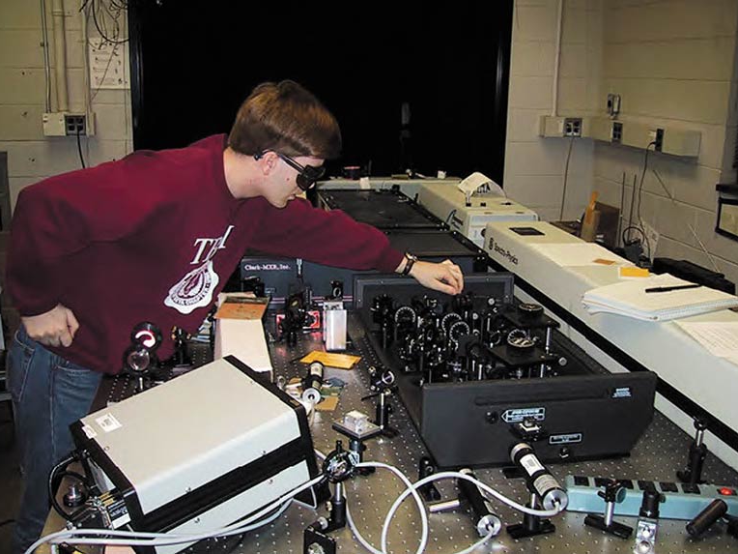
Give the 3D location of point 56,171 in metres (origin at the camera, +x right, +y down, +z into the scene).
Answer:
(-1.78, -0.60, 4.29)

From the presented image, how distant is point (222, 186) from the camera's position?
164cm

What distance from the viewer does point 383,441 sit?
5.20ft

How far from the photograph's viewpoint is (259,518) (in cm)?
126

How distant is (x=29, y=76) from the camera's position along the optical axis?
163 inches

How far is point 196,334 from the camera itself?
6.98ft

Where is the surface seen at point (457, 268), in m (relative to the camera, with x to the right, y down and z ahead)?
(0.24, -0.02, 2.05)

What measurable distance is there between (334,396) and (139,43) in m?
3.09

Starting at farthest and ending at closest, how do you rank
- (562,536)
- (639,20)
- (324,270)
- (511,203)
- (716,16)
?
(639,20) > (716,16) > (511,203) > (324,270) > (562,536)

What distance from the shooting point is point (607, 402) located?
57.1 inches

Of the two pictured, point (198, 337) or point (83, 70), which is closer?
point (198, 337)

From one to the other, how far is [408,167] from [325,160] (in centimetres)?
306

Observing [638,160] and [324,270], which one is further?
[638,160]

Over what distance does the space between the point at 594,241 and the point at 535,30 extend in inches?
58.6

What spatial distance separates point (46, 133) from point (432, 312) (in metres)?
3.01

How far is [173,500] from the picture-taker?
3.64ft

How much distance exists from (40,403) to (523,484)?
109 cm

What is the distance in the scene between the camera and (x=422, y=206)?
131 inches

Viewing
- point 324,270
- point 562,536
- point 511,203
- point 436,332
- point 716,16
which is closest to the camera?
point 562,536

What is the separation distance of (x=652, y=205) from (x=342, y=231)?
107 inches

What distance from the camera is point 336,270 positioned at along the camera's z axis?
2356 mm

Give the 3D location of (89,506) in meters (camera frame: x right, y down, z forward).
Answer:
(-0.42, 0.34, 1.12)

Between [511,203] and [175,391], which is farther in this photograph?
[511,203]
